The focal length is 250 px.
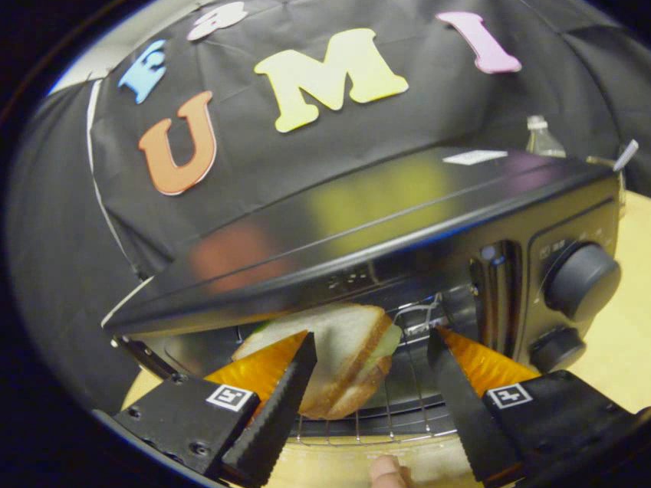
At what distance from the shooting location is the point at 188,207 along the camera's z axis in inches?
25.02

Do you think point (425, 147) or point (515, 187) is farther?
point (425, 147)

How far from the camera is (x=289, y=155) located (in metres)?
0.57

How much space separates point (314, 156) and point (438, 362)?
552mm

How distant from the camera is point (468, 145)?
19.13 inches

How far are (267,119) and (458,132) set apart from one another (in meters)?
0.47

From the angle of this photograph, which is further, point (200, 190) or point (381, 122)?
point (200, 190)

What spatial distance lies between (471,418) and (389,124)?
0.60m

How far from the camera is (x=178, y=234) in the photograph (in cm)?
66.2

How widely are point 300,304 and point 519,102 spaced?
74.8cm

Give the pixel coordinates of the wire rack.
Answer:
[405,417]

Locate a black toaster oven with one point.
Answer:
(413, 211)

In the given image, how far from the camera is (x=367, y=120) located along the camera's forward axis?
20.18 inches

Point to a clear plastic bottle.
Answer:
(542, 138)

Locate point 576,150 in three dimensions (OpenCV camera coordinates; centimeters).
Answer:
(71.2, -33.0, 39.7)

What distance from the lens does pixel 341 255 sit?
7.9 centimetres

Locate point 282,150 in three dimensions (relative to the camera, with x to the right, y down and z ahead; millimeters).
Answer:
(-113, -257, 566)

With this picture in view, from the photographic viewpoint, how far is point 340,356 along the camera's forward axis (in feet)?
0.45

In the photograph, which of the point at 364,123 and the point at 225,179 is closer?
the point at 364,123

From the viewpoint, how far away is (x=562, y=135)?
396 mm
